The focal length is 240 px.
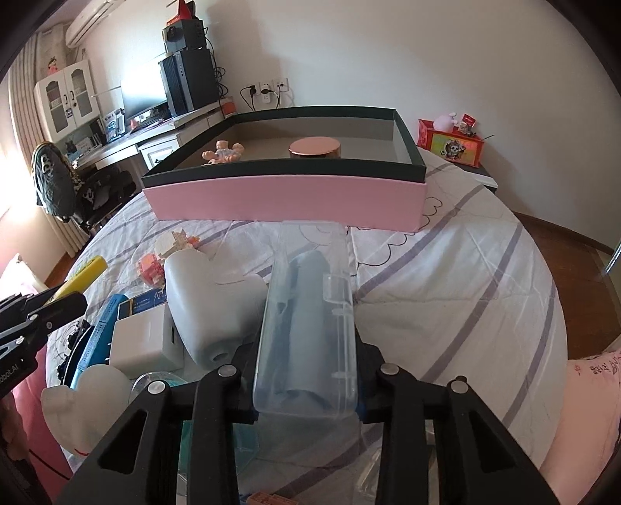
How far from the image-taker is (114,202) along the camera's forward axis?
4.229ft

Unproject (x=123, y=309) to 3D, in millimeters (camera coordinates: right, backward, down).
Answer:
(-138, -140, 33)

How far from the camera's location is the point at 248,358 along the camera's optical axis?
85 mm

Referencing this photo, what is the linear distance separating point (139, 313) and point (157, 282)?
0.038 meters

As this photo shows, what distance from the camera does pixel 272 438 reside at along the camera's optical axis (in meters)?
0.095

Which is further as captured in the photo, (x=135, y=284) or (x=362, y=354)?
(x=135, y=284)

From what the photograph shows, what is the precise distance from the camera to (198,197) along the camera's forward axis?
208mm

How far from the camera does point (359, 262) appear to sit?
16.7 cm

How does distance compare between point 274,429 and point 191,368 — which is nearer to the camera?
point 274,429

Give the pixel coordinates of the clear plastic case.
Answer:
(311, 311)

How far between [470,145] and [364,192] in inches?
46.66

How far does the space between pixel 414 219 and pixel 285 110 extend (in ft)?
0.964

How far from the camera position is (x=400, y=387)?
6.8cm

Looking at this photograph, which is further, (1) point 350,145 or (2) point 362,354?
(1) point 350,145

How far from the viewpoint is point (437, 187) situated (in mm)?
228

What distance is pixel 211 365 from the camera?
10.8 centimetres

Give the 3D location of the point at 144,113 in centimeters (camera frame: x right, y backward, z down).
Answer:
(-118.4, -118.8, -112.2)
